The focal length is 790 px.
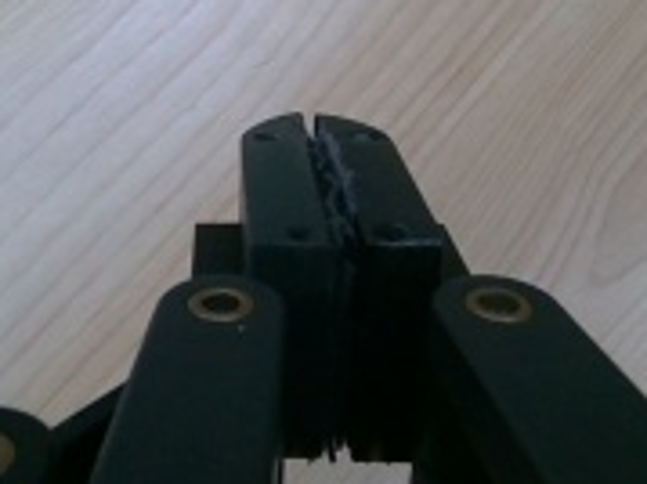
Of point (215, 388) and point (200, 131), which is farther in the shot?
point (200, 131)

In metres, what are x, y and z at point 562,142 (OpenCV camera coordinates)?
(0.059, -0.025, 0.202)

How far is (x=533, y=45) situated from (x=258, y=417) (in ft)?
0.538

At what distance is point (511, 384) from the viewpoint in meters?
0.068

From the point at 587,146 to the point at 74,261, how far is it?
128mm

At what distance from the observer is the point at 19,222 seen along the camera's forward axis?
0.163m

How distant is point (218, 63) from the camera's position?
0.179 meters

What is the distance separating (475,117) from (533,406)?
0.139 meters

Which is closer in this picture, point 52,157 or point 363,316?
point 363,316

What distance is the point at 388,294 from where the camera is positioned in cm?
8.6

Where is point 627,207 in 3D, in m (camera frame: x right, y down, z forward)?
(0.075, -0.009, 0.205)

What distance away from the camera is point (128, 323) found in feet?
0.549

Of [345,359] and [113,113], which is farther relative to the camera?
[113,113]

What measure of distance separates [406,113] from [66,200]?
0.083m

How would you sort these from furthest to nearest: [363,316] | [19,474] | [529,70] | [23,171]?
[529,70]
[23,171]
[363,316]
[19,474]

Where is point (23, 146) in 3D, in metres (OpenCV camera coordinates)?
(-0.066, -0.021, 0.165)

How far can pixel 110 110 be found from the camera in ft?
0.560

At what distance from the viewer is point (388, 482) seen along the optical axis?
18.0cm

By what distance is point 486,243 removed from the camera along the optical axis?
0.193 m

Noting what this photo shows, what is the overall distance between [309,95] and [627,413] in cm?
13.1

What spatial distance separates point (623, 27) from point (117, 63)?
13.1cm

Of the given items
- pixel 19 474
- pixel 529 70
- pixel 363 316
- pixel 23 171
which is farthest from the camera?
pixel 529 70

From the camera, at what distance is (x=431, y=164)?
0.627 feet
